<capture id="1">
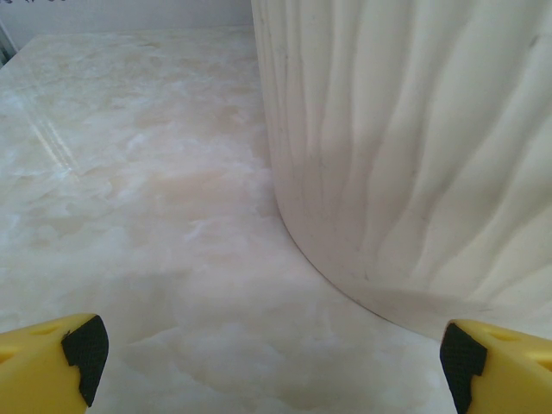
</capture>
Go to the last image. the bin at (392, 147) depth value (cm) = 8.9
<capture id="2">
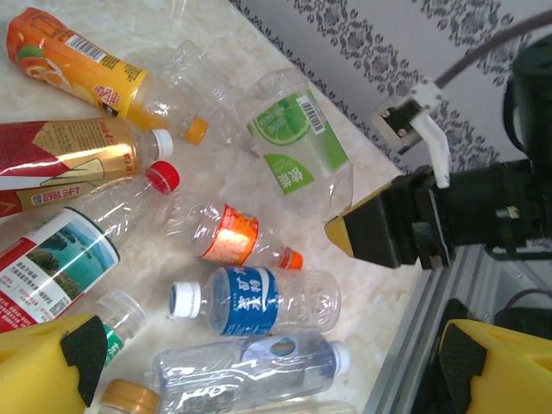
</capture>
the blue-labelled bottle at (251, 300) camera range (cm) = 29.1
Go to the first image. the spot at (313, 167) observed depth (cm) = 11.9
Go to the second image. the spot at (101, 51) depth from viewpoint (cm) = 34.5
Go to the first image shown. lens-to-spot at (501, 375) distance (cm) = 7.1
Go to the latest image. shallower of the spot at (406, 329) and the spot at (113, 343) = spot at (113, 343)
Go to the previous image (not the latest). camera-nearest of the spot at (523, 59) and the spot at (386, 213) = spot at (523, 59)
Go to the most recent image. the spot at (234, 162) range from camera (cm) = 43.4
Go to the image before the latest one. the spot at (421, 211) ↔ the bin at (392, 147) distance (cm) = 2.3
